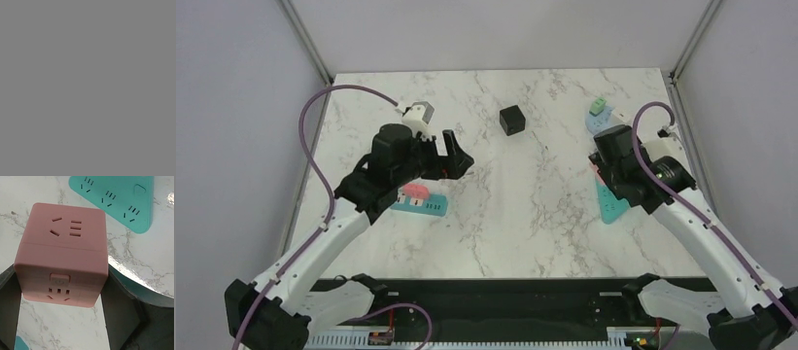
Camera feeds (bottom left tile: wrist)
Can you tell whether the pink socket cube at (64, 250) is broader than 0.04 m? Return a boolean.
=> True
Quick one: depth of the pink socket cube at (64, 250)? Reply in plain English.
=> In this image, the depth of the pink socket cube at (64, 250) is roughly 0.114 m.
